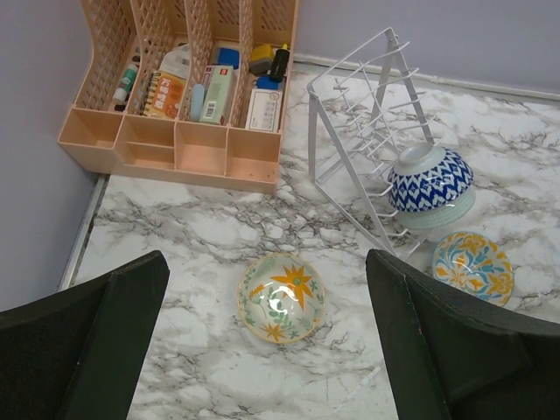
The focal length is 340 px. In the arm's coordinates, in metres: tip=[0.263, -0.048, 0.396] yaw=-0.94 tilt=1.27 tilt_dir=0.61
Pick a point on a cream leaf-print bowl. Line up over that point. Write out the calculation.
Cream leaf-print bowl: at (281, 293)
Going straight down, the gripper lands at: (261, 326)
Gap right in the picture ≈ 0.028 m
Gap up in the picture ≈ 0.049 m
Picture right, in the arm's axes = (cos(yaw), sin(yaw)) = (cos(-0.94), sin(-0.94)) = (0.590, -0.808)
Picture up, in the arm's axes = (-sin(yaw), cos(yaw)) = (0.808, 0.590)
Move = gap right × picture right + gap up × picture up = 0.028 × (0.590, -0.808) + 0.049 × (0.808, 0.590) = (0.056, 0.006) m
Goal = tip + move = (0.263, -0.048) + (0.056, 0.006) = (0.319, -0.042) m
Length of the move = √(0.056² + 0.006²) = 0.056 m
Lined up before moving (within 0.02 m)? 0.056 ≥ 0.02, so no
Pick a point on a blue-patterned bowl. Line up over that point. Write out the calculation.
Blue-patterned bowl: at (430, 175)
Going straight down, the gripper lands at: (261, 326)
Gap right in the picture ≈ 0.212 m
Gap up in the picture ≈ 0.172 m
Picture right, in the arm's axes = (cos(yaw), sin(yaw)) = (cos(-0.94), sin(-0.94)) = (0.590, -0.808)
Picture up, in the arm's axes = (-sin(yaw), cos(yaw)) = (0.808, 0.590)
Move = gap right × picture right + gap up × picture up = 0.212 × (0.590, -0.808) + 0.172 × (0.808, 0.590) = (0.264, -0.070) m
Goal = tip + move = (0.263, -0.048) + (0.264, -0.070) = (0.527, -0.118) m
Length of the move = √(0.264² + (-0.070)²) = 0.273 m
Lined up before moving (within 0.02 m)? 0.273 ≥ 0.02, so no
